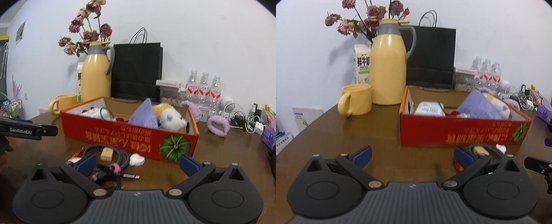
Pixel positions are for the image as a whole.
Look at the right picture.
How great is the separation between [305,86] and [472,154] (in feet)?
3.450

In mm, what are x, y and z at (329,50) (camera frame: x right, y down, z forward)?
(-512, -393, 588)

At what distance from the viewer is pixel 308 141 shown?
0.218 meters

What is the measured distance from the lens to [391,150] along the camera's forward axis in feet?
0.757

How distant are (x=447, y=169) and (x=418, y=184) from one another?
15.2 cm

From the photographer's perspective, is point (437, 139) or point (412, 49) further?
point (412, 49)

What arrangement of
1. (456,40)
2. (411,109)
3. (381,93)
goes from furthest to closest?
1. (456,40)
2. (381,93)
3. (411,109)

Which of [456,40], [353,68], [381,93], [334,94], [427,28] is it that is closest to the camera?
[381,93]

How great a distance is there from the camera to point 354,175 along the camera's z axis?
6.6 centimetres

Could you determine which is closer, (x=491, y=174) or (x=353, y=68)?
(x=491, y=174)

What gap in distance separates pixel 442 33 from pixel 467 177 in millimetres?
560

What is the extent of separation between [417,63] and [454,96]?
0.227 meters

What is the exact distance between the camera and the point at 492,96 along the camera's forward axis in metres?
0.329

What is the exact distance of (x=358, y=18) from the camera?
0.506m

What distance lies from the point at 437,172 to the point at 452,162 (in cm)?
3.7

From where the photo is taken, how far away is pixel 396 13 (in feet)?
1.237

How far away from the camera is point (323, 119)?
0.315 m

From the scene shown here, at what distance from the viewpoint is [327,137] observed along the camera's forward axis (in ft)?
0.804

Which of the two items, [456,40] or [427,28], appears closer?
[427,28]

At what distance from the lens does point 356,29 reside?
0.414m

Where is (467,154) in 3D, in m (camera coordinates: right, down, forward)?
(0.049, 0.036, 0.106)

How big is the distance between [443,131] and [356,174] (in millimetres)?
179

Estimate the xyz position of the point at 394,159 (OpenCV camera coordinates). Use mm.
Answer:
(-32, 76, 207)
